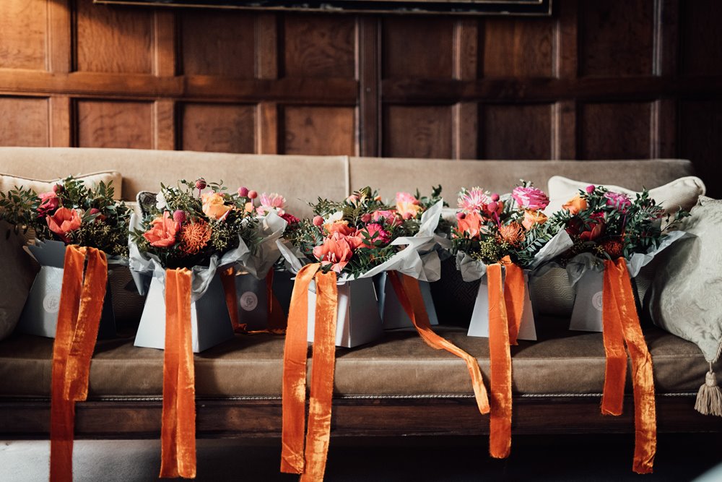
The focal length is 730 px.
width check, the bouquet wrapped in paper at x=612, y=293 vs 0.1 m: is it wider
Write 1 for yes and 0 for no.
1
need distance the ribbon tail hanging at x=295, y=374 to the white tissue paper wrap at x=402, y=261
approx. 0.34 m
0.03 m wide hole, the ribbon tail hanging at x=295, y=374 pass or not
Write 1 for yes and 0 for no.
0
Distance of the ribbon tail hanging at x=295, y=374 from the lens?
approx. 1.56 m
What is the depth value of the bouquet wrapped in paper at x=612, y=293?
approx. 1.73 m
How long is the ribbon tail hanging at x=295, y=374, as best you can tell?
approx. 0.44 m
